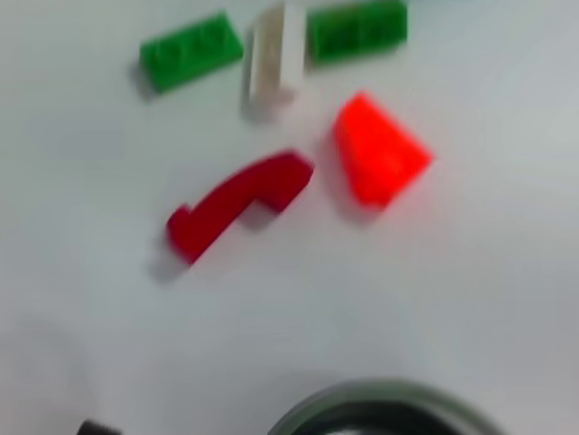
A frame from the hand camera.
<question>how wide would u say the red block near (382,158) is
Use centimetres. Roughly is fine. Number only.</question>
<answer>3</answer>
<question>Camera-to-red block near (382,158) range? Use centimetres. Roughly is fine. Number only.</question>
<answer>31</answer>
